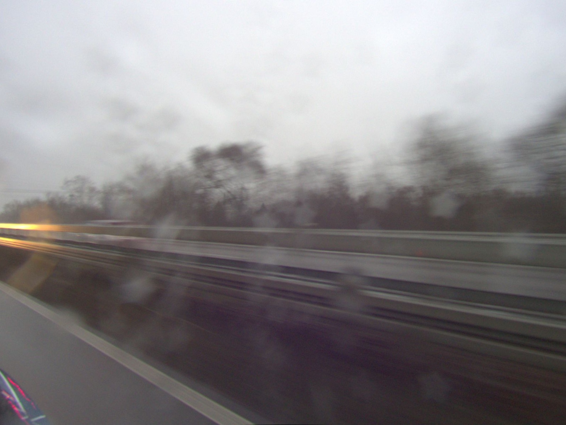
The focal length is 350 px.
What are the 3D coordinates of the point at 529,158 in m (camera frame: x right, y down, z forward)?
(12.54, -2.69, 17.71)

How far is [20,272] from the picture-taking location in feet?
31.5

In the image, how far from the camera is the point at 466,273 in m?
2.81

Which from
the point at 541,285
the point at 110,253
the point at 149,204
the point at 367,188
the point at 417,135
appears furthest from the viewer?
the point at 149,204

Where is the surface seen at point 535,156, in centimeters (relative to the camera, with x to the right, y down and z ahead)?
(1209, -263, 1667)

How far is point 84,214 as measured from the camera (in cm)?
5337

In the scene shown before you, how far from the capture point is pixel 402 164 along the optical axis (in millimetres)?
22429

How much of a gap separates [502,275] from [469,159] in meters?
20.2

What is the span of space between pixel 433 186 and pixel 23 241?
785 inches

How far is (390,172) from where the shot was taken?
25.5 meters

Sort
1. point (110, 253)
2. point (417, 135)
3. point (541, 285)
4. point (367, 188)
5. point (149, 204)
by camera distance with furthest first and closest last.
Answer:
point (149, 204) > point (367, 188) > point (417, 135) > point (110, 253) > point (541, 285)

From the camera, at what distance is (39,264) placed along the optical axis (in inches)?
442

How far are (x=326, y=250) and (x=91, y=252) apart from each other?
7.08 meters

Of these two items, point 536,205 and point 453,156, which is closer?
point 536,205

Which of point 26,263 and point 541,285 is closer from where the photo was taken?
point 541,285

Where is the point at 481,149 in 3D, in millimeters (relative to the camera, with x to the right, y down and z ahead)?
(10426, -3216, 18351)

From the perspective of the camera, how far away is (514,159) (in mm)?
17550

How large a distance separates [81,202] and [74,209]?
2.25 metres

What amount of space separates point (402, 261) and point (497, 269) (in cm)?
80

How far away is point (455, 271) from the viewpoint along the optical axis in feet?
9.34

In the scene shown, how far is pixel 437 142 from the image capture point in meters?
20.1

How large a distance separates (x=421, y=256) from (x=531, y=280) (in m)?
0.79
